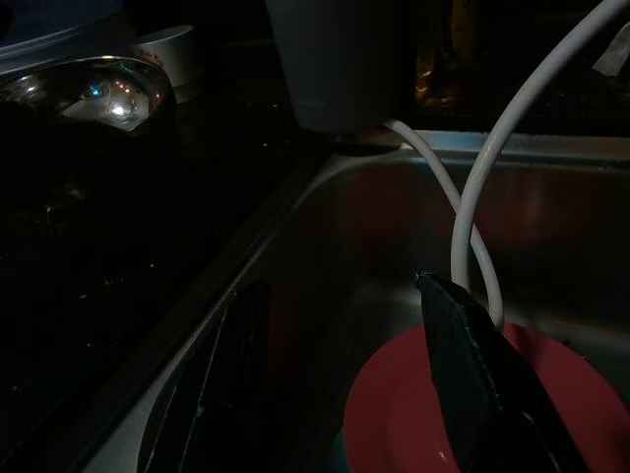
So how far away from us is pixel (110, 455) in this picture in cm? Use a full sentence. The z-distance from the camera to pixel (110, 455) is 21cm.
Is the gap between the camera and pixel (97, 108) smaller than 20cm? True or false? False
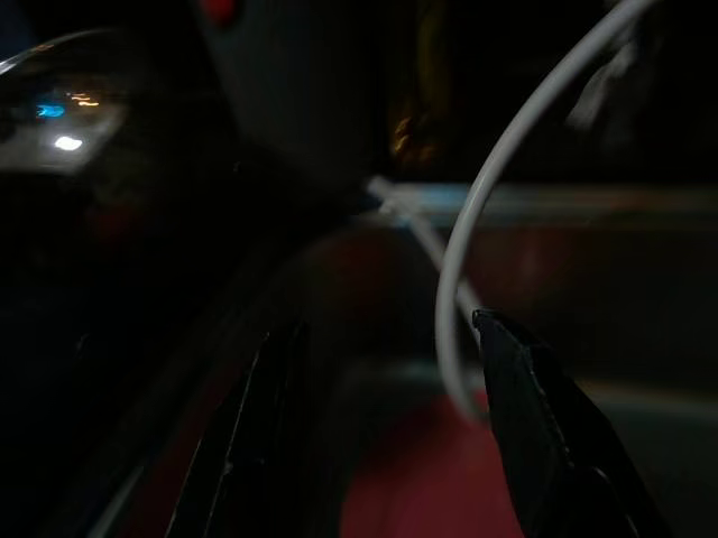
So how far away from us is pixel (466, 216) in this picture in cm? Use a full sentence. The z-distance from the camera to pixel (466, 216) is 26cm.
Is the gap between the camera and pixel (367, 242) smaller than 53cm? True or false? True
